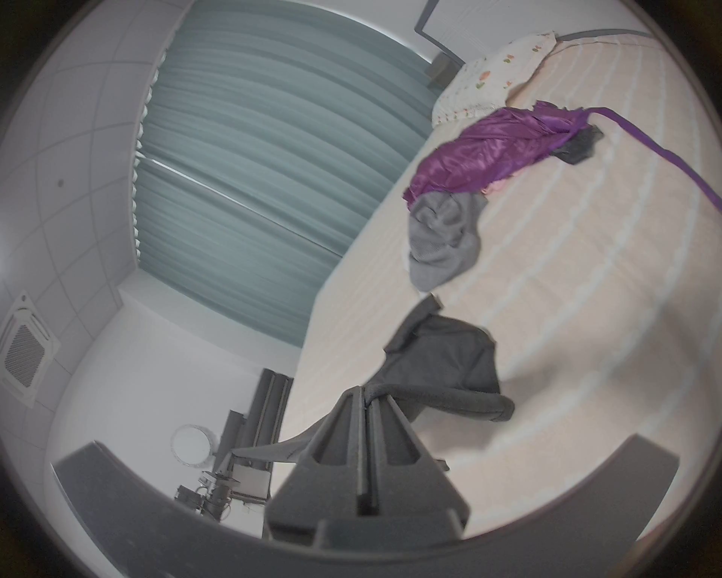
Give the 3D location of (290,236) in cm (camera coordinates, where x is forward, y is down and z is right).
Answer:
(167.0, -47.4, -63.2)

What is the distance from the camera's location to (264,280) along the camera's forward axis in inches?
78.60

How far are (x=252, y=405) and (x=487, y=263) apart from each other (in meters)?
2.579

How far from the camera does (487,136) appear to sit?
279 millimetres

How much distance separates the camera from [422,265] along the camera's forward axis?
0.380 m

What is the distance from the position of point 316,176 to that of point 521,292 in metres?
1.529

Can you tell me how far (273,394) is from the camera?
82.61 inches

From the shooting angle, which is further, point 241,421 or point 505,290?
point 241,421

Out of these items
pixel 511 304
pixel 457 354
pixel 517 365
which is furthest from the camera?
pixel 457 354

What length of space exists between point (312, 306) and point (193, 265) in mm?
1520

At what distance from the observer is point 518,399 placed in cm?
16.1

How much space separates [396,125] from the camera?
1122 mm

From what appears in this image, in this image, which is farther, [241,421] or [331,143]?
[241,421]

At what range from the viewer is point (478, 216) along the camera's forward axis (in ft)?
1.143

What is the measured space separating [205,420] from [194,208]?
2301mm

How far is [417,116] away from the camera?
1.079 metres

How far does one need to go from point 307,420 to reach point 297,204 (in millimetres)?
1498

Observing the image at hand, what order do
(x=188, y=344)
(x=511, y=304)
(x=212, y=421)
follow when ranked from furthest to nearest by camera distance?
(x=188, y=344)
(x=212, y=421)
(x=511, y=304)

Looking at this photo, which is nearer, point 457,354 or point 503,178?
point 457,354

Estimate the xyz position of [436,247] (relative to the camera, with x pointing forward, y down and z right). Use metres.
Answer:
(0.343, -0.077, 0.140)

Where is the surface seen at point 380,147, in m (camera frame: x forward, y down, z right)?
(1.221, -1.019, 0.144)

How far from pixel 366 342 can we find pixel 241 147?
1684 millimetres

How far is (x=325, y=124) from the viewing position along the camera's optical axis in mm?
1114
